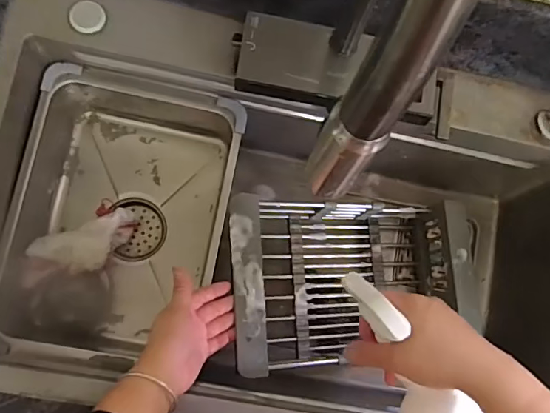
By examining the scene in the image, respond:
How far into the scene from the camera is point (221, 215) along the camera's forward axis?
0.588 m

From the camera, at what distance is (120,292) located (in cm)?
63.1

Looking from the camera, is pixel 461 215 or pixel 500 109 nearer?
pixel 500 109

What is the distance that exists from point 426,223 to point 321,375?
29.4 centimetres

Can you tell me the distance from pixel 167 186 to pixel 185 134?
81 mm

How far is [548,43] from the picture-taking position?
587 mm

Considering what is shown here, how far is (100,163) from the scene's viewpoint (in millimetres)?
672

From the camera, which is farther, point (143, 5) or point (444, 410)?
point (143, 5)

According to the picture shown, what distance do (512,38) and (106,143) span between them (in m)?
0.558

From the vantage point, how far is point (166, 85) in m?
0.614

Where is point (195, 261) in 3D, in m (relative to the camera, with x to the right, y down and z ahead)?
(-0.110, 0.079, 0.658)

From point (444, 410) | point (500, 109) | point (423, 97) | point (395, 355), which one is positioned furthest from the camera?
point (500, 109)

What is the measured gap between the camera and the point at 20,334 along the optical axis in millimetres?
585

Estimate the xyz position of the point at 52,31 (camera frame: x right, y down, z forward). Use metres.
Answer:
(-0.254, -0.198, 0.564)

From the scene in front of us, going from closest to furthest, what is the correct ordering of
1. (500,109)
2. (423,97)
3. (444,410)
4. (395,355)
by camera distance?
(395,355), (444,410), (423,97), (500,109)

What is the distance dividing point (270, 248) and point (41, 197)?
14.52 inches

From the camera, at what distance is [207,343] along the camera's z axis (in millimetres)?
536

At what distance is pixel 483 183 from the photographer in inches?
30.43

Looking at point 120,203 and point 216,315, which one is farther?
point 120,203

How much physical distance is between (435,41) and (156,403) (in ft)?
1.286

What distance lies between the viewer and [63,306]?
0.605 metres

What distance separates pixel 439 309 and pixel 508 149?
329 millimetres

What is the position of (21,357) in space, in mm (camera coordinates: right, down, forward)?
(-288, 173, 532)
